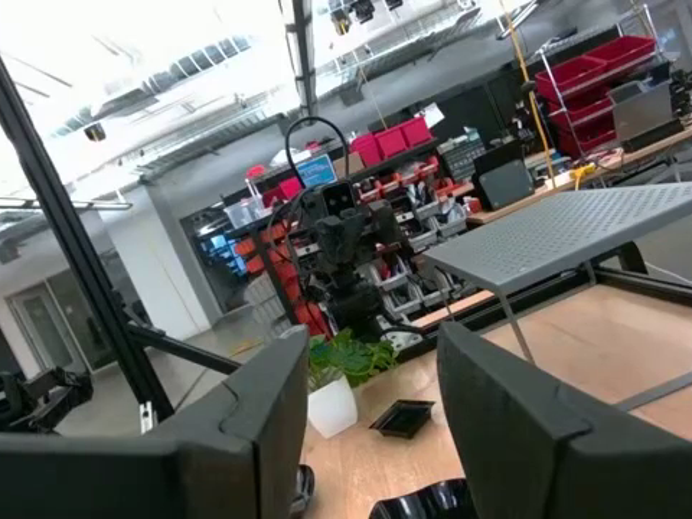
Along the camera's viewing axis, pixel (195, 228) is 499.0cm out.
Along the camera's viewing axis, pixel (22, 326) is 452.0cm out.
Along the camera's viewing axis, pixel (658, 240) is 315.2cm out.
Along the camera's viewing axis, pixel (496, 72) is 451.1cm out.
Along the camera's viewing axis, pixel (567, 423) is 6.2cm out.
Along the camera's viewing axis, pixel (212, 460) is 4.3cm out.
